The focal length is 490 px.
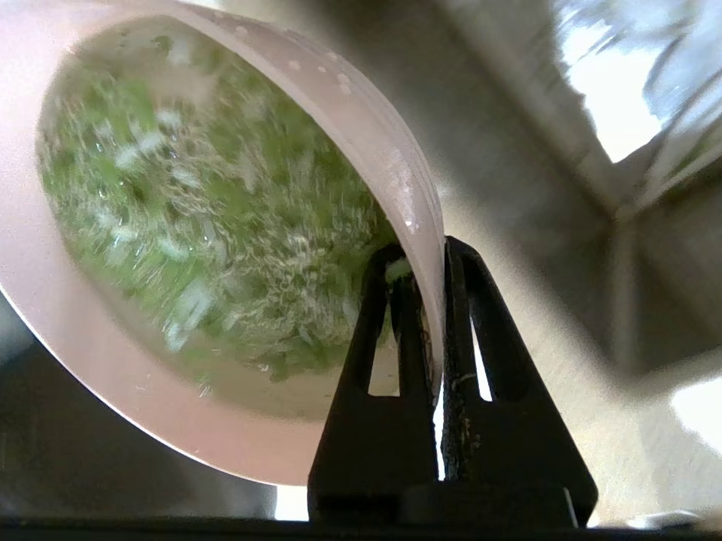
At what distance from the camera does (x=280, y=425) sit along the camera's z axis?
17.8cm

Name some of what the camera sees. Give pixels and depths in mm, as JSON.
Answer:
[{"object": "bowl", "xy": [10, 226], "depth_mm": 164}]

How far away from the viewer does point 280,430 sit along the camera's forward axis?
0.584 feet

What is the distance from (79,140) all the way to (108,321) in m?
0.069

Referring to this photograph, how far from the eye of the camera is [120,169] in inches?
6.43

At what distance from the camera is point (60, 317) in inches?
7.01

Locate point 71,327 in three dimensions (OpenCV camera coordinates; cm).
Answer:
(-10.6, 2.1, 18.1)

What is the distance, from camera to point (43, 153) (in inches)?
6.26

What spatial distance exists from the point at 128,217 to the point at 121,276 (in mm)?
24

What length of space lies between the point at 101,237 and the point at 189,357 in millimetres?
55

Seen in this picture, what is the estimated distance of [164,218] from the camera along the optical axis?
0.170m

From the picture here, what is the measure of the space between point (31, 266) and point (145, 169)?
0.054 m

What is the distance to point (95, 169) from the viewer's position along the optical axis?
0.537 ft

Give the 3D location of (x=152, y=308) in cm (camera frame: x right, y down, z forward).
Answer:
(-7.9, 1.4, 18.7)

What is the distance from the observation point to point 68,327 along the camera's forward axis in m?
0.180
